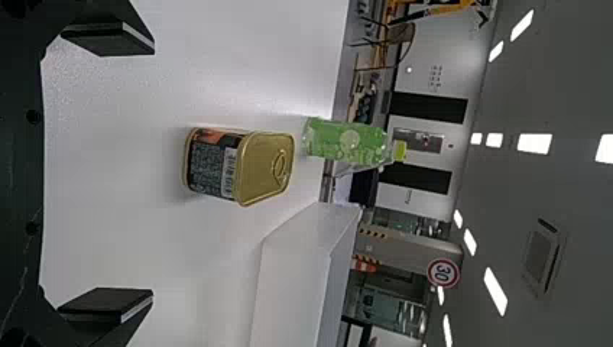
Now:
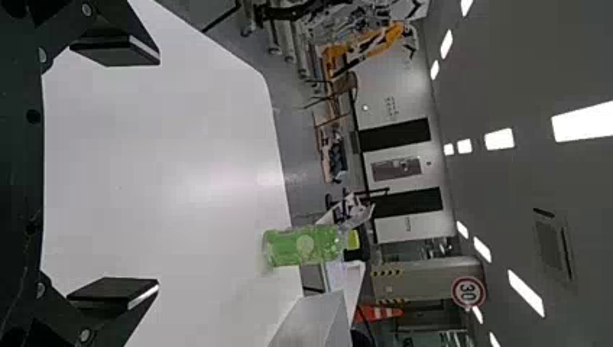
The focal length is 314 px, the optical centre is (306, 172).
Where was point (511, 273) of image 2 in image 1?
[488, 270]
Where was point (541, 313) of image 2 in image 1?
[501, 311]
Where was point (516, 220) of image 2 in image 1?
[516, 225]
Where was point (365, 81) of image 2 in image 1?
[419, 40]
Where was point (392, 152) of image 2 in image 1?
[419, 123]
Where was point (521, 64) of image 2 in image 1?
[596, 69]
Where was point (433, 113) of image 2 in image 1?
[475, 97]
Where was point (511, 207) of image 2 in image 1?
[515, 211]
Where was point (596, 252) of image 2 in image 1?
[581, 275]
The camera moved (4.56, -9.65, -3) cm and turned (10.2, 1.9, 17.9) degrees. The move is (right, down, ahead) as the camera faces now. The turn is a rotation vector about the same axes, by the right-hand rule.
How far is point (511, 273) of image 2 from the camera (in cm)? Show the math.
In image 1: (488, 270)
Lens distortion: small
With the camera's turn undone = (488, 270) rotated by (-10.2, -1.9, -17.9) degrees = (515, 268)
Parallax in y = 268 − 273 = -5 px, too small to triangulate
Estimated depth ≈ 499.8 cm
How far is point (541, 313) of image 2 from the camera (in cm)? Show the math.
In image 1: (501, 311)
Lens distortion: small
With the camera's turn undone = (501, 311) rotated by (-10.2, -1.9, -17.9) degrees = (546, 307)
Parallax in y = 307 − 313 = -6 px, too small to triangulate
Estimated depth ≈ 416.6 cm
